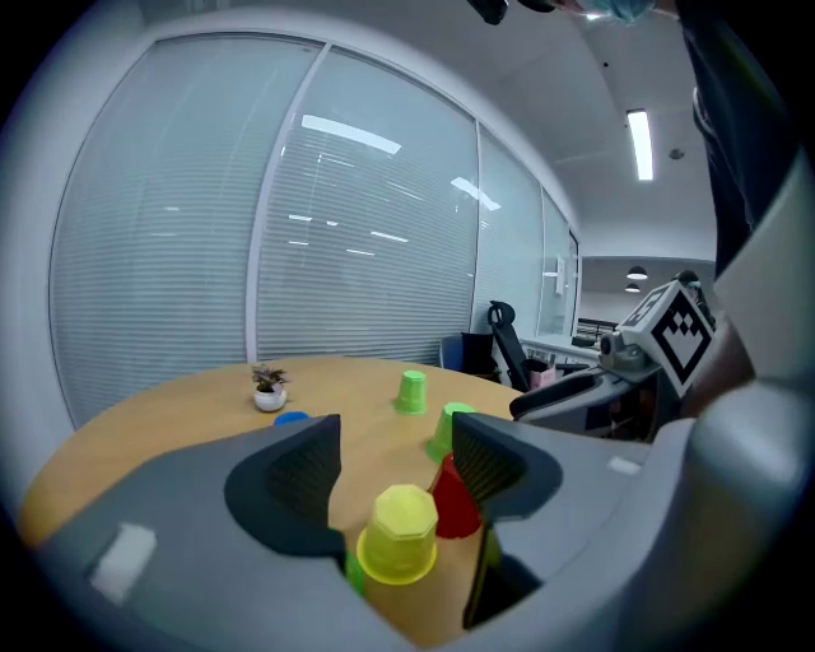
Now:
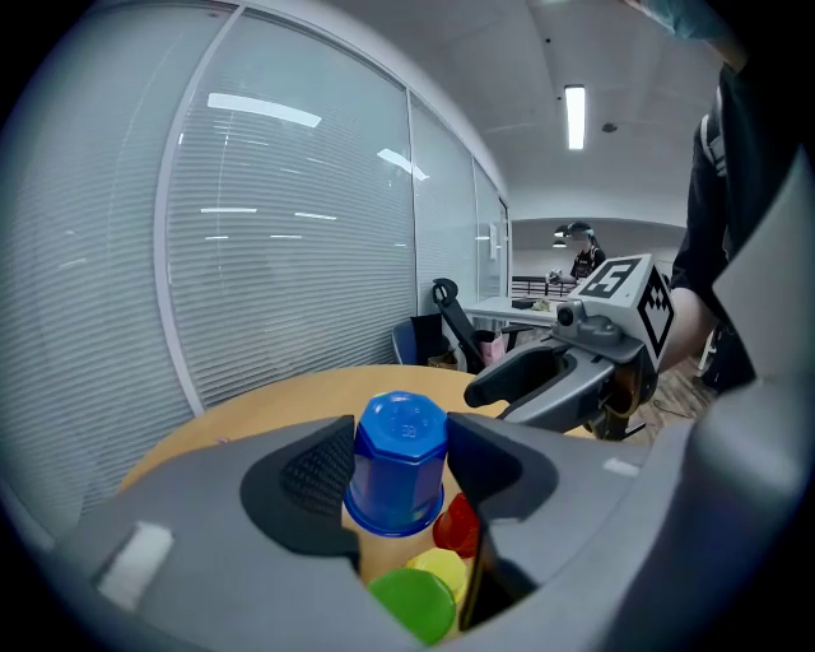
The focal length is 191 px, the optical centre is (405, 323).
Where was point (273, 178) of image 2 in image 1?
[356, 194]
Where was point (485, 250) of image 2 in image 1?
[551, 284]
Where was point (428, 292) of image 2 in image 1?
[484, 313]
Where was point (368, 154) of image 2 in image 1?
[440, 181]
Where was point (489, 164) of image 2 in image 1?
[559, 198]
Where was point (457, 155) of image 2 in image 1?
[525, 187]
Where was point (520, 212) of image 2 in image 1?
[591, 248]
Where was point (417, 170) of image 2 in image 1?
[484, 196]
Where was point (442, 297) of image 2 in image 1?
[497, 319]
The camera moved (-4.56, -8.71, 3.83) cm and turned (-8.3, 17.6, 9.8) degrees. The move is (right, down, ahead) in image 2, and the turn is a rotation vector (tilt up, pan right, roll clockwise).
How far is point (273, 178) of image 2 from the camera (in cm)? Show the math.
Same point in image 1: (356, 194)
Lens distortion: too large to triangulate
Depth ≈ 47.1 cm
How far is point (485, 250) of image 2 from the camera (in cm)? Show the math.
Same point in image 1: (551, 284)
Lens distortion: too large to triangulate
Depth ≈ 211.2 cm
